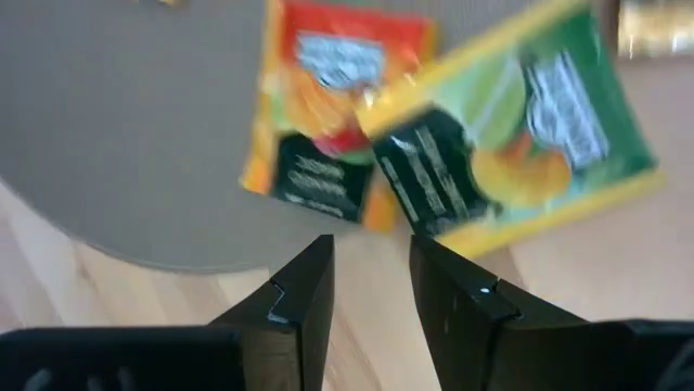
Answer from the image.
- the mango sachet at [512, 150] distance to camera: 0.111 m
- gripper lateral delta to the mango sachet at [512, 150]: right: 0.042 m
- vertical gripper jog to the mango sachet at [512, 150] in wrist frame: up: 0.030 m
